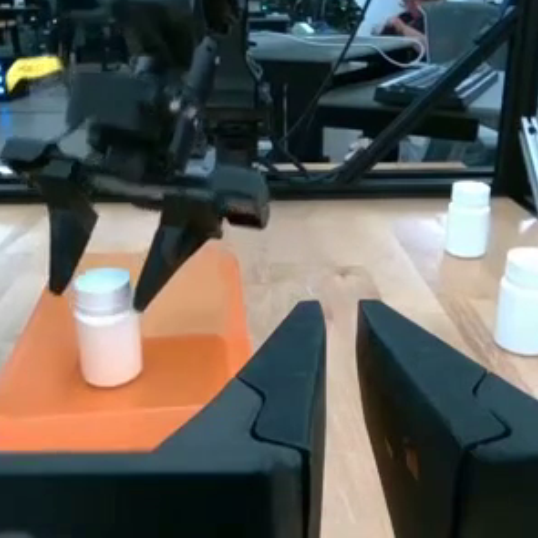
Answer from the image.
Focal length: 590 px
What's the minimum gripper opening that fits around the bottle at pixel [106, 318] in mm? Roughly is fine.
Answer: 39
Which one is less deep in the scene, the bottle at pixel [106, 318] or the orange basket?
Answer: orange basket
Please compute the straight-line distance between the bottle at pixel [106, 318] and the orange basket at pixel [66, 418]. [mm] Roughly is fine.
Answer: 104
